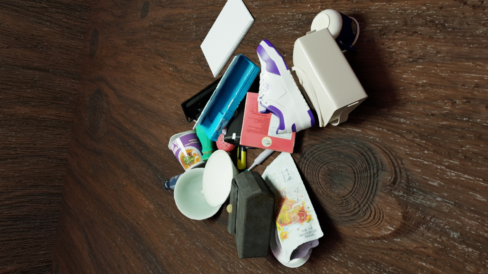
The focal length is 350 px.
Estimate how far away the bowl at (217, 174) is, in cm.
109.4
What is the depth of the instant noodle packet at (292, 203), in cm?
89.3
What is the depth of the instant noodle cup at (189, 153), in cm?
121.8
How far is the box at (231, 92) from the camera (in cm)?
97.6
